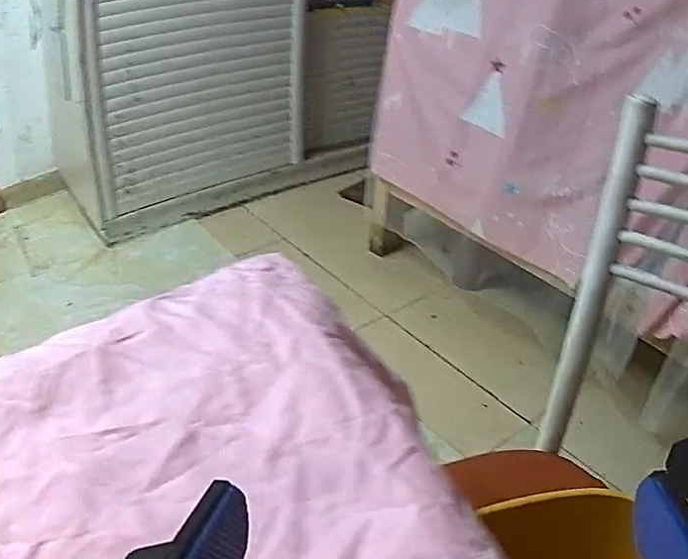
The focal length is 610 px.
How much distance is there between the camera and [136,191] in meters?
1.89

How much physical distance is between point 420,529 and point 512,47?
1.29 meters

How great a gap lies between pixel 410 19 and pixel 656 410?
113.6 cm

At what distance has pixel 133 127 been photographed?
69.79 inches

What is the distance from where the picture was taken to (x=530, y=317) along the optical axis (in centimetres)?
154.4

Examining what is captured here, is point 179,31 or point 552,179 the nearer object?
point 552,179

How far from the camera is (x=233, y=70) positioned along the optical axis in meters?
1.89

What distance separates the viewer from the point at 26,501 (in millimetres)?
245

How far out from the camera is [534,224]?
1.35 meters

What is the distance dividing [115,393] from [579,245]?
3.868 feet

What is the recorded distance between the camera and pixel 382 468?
0.843ft

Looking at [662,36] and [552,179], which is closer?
[662,36]

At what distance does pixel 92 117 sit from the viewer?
167.0 cm

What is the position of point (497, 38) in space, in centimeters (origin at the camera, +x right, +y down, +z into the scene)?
(34.0, -57.2, 131.8)

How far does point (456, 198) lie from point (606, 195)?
950mm

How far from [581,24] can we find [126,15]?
4.029 feet

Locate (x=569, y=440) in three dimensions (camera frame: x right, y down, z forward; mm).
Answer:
(493, 354, 1244)

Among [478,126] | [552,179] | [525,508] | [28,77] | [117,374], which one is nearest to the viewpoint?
[117,374]

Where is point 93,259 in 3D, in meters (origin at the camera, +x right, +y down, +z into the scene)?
(-0.808, -0.076, 1.846)

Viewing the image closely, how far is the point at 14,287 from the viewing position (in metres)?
1.72

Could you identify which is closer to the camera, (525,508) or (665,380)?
(525,508)

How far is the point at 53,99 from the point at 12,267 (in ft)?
2.03

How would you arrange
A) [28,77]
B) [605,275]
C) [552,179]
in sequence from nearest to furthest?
[605,275] → [552,179] → [28,77]
